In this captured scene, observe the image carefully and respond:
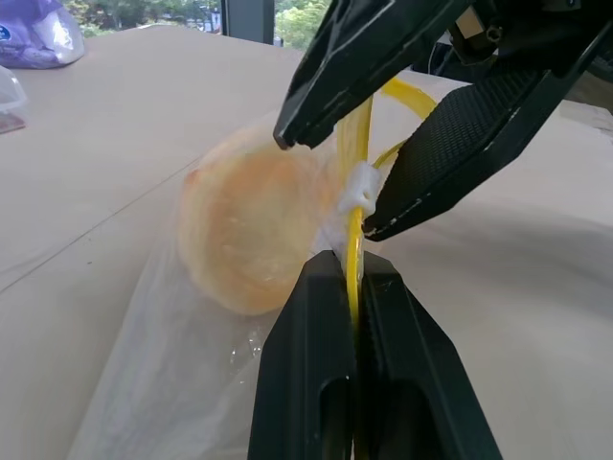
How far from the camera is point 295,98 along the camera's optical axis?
0.074m

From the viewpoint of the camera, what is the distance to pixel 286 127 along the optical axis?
2.87 inches

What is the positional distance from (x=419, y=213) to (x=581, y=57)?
0.183 feet

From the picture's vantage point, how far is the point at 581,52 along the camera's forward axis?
89mm

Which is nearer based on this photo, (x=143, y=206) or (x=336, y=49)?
(x=336, y=49)

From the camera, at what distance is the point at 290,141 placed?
7.5 centimetres

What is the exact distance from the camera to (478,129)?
8.7 cm

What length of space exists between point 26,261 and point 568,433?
0.258 m

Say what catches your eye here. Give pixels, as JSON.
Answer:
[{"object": "clear plastic bag", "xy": [164, 384]}, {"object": "orange snack", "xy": [244, 231]}]

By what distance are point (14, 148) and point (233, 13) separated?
38.23 inches

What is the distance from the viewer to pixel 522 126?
0.293 ft

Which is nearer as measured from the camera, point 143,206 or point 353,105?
point 353,105

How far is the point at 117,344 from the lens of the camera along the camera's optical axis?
0.158 m

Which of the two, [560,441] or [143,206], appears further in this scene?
[143,206]

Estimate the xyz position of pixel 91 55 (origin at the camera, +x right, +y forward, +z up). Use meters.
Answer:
(-0.281, 0.490, 0.235)

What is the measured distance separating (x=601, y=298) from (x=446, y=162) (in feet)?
0.612

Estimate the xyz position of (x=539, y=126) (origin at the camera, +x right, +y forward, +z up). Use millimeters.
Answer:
(58, 93, 27)

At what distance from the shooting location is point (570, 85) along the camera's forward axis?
92 millimetres
